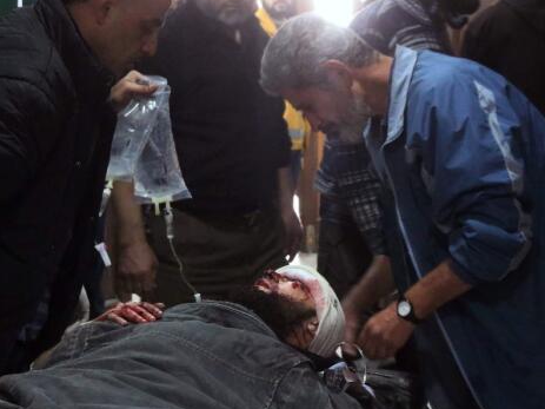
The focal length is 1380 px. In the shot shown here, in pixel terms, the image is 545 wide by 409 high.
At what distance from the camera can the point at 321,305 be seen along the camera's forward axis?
276 cm

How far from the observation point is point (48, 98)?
239 cm

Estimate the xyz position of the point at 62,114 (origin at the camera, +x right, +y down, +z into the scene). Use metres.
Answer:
(-0.37, -0.16, 2.44)

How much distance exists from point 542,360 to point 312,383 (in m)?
0.50

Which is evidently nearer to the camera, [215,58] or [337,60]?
[337,60]

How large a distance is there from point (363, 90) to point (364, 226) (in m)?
0.82

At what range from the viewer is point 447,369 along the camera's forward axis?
2825 mm

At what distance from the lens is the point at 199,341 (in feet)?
7.86

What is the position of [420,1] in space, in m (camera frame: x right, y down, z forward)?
(0.38, -0.52, 3.60)

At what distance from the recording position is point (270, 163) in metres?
4.12

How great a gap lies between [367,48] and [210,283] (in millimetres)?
1512

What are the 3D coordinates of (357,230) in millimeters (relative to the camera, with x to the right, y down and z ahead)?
(224, 69, 3665)

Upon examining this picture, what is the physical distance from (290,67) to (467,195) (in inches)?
17.3

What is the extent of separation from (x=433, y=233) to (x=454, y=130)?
0.81 feet

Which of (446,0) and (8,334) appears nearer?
(8,334)

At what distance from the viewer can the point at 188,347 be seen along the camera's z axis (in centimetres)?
237

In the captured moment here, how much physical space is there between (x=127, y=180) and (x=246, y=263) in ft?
1.53

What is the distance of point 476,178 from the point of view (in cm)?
254

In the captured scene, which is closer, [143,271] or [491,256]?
[491,256]

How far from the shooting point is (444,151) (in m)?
2.56

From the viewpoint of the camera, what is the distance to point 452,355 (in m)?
2.74
